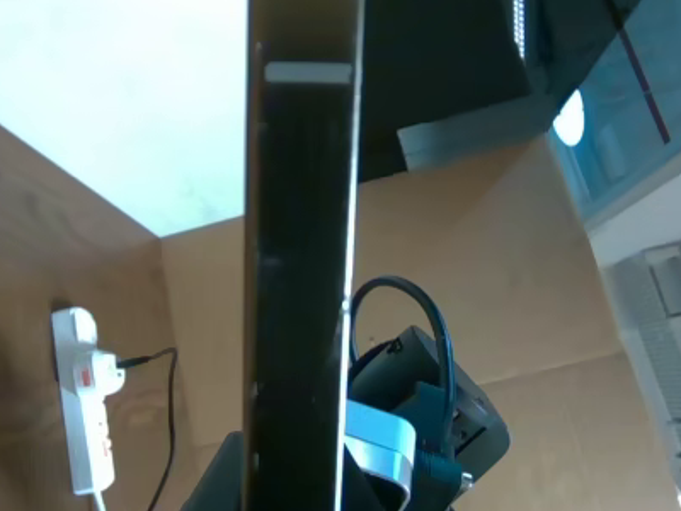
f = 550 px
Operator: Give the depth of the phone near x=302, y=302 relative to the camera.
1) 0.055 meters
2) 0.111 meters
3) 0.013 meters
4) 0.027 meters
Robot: 1
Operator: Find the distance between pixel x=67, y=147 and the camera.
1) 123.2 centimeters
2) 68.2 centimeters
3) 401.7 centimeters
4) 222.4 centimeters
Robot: 2
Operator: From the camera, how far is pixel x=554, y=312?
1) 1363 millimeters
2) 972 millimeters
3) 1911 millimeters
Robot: 2
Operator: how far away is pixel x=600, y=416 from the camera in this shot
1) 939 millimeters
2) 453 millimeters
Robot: 1
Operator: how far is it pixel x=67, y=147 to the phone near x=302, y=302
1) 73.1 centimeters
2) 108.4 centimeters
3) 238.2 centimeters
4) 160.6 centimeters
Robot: 1
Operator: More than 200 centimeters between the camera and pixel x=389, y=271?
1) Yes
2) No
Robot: 2
